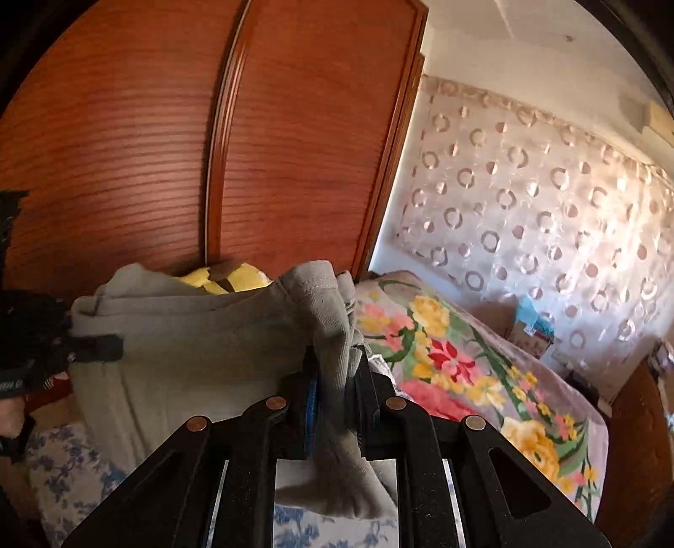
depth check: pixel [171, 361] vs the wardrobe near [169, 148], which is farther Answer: The wardrobe near [169, 148].
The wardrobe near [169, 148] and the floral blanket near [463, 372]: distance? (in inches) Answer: 43.0 inches.
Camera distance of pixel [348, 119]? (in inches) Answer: 29.9 inches.
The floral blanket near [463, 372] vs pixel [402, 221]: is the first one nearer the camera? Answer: Yes.
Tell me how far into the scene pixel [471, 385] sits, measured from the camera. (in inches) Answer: 29.1 inches.
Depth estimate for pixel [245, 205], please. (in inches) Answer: 27.6 inches.
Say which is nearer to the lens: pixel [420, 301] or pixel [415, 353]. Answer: Pixel [415, 353].
